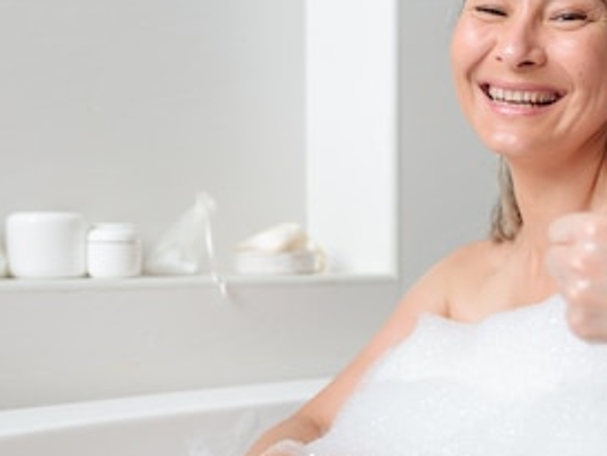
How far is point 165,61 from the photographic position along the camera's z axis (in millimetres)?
2203

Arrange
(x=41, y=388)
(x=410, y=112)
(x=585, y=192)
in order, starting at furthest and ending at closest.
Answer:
(x=410, y=112)
(x=41, y=388)
(x=585, y=192)

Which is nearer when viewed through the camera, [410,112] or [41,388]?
[41,388]

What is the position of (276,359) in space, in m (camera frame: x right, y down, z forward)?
(-0.05, 0.23, 2.04)

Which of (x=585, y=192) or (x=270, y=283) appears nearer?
(x=585, y=192)

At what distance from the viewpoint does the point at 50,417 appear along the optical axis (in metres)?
1.44

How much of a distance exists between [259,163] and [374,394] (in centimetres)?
108

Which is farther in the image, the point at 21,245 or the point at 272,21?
the point at 272,21

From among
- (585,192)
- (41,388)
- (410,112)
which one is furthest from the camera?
(410,112)

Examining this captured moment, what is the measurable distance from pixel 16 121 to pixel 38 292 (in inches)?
14.4

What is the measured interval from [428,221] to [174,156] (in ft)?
1.60

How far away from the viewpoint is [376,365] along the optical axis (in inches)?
53.9

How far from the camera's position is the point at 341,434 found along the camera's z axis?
4.15ft

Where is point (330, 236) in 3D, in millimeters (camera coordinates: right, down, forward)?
(52, 18, 2309)

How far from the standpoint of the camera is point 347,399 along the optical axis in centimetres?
136

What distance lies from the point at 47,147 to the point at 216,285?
1.27 ft

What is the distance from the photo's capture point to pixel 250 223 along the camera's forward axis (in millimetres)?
2307

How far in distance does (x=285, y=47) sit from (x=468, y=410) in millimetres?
1307

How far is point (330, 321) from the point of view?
2.09 m

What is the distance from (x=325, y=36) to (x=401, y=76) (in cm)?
24

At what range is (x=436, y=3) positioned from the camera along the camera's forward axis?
2189 mm

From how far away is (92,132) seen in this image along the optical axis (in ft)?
6.91

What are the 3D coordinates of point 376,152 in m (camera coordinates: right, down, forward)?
(0.14, -0.14, 2.20)
